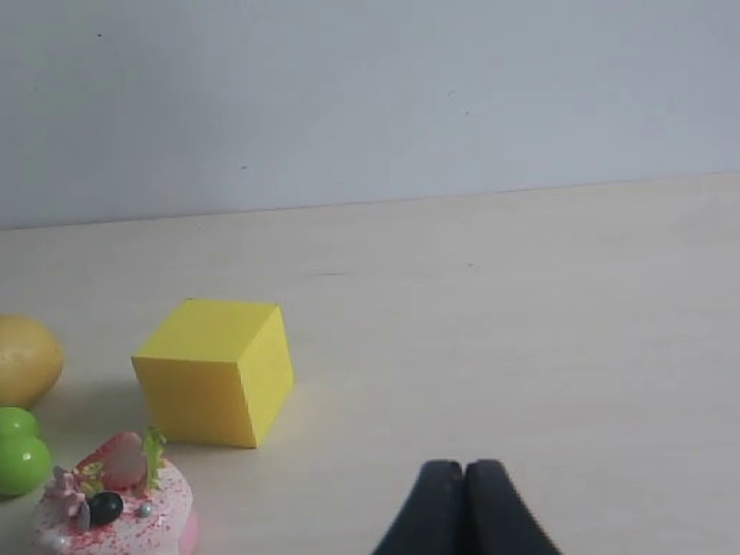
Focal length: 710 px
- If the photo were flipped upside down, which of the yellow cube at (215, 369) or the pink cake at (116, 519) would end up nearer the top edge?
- the pink cake
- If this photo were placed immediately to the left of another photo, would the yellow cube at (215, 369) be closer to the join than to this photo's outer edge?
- no
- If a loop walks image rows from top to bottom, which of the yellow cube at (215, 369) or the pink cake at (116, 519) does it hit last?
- the pink cake
